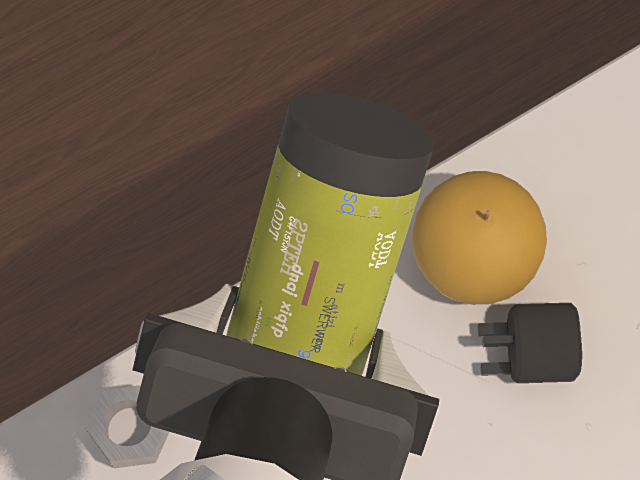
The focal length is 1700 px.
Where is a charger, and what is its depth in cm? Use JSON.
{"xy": [536, 343], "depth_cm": 89.1}
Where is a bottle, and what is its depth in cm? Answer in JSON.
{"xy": [331, 229], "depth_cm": 60.3}
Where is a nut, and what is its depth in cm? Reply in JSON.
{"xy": [101, 426], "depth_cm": 89.3}
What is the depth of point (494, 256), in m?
0.880
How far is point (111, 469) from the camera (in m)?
0.907
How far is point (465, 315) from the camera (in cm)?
93.4
